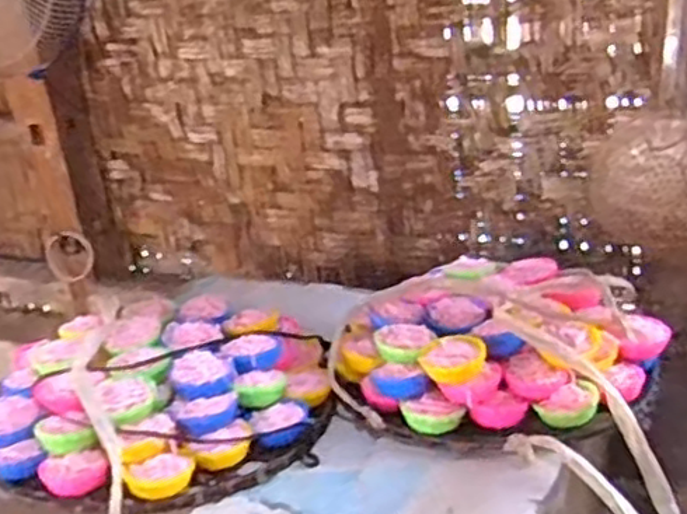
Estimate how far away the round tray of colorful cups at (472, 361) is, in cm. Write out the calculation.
Edges: (330, 348), (667, 348)
True size ≈ 35.7 cm
Size in pixels = 667 − 330 = 337 px
Focal length ≈ 830 px
Depth = focal length × true size / size in pixels = 830 × 35.7 / 337 = 87.9 cm
